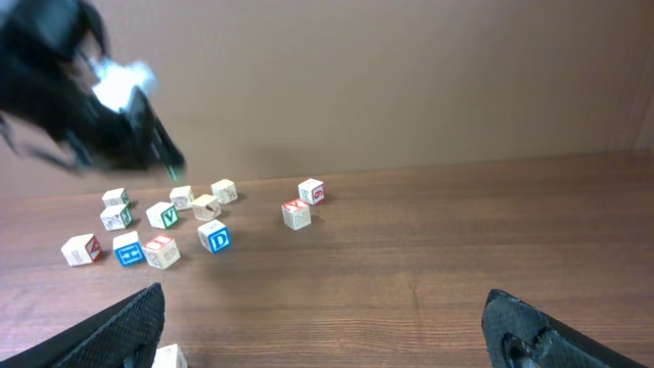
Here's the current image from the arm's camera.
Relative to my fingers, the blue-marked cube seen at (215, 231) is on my left.
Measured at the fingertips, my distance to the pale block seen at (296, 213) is 371 mm.
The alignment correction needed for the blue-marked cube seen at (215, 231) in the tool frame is 146 mm to the left and 168 mm down.
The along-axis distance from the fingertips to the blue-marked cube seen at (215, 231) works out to 298 mm.
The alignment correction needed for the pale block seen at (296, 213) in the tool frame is 40 mm to the left and 160 mm down.
